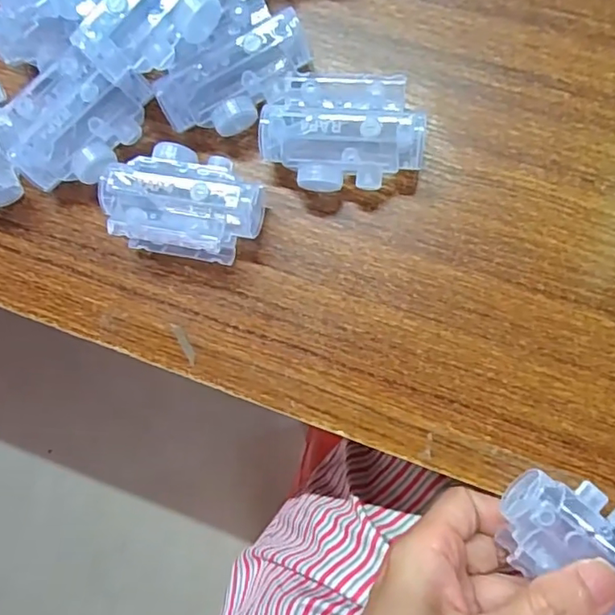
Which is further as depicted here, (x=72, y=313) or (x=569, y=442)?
(x=72, y=313)

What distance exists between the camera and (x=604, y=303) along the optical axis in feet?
0.784

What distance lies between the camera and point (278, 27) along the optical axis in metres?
0.236

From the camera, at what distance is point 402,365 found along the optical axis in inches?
9.69

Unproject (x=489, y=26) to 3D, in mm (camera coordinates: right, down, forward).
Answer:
(83, -127, 252)

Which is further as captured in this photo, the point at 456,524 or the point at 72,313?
the point at 72,313

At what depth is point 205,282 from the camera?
10.17 inches

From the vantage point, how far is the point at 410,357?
0.807ft

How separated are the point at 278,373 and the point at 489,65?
0.554ft

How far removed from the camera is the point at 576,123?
0.804ft

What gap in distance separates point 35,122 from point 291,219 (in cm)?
12.1

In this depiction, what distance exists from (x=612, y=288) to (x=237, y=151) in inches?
7.06

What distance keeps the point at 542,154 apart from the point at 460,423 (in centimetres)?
12.4

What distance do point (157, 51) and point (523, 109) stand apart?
15.9 centimetres

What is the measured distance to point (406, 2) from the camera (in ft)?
0.844

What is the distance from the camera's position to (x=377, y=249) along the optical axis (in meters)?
0.251

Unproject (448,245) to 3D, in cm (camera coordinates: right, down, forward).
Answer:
(6.4, -2.8, 24.8)

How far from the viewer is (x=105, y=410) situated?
99.1 cm

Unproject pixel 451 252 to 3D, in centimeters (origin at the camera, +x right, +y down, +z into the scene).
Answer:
(6.5, -2.5, 24.8)

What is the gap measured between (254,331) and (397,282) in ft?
0.227
